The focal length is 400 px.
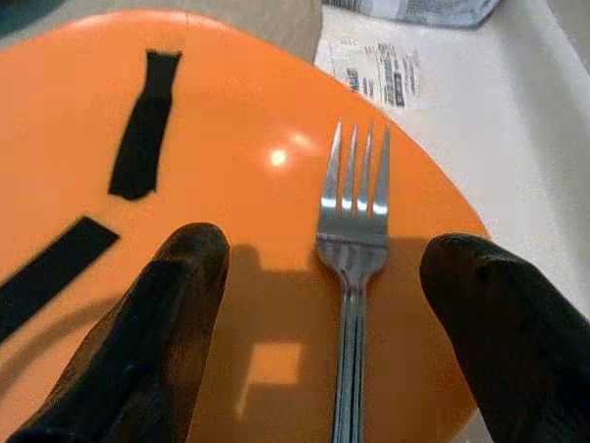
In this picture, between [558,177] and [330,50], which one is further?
[330,50]

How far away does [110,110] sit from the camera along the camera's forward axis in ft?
0.545

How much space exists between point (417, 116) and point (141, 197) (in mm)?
148

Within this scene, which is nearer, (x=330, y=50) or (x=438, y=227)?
(x=438, y=227)

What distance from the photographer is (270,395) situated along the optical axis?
107 millimetres

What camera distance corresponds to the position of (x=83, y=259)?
0.130 m

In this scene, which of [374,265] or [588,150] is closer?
[374,265]

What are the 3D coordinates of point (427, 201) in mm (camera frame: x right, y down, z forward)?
(49, -7, 145)

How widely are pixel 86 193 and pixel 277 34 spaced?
0.541 ft

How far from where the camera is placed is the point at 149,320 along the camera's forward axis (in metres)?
0.063

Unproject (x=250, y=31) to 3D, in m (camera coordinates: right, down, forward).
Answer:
(-0.028, -0.120, 0.249)

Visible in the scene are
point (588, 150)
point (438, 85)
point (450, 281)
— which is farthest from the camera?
point (438, 85)

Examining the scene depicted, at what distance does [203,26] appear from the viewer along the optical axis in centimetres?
18.4

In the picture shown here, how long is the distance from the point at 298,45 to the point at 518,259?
20.8 cm

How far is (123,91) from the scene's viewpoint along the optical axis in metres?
0.172

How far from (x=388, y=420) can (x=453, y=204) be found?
0.079 meters

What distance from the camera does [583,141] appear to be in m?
0.168

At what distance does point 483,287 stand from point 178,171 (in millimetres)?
116

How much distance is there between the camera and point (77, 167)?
0.490ft

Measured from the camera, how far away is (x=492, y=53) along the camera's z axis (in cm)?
24.8

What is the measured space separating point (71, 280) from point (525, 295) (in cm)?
12.5

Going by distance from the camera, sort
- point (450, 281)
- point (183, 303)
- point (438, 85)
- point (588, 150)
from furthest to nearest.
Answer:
point (438, 85) → point (588, 150) → point (450, 281) → point (183, 303)

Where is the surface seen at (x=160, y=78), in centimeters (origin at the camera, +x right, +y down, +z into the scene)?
(-6.1, -6.5, 17.9)
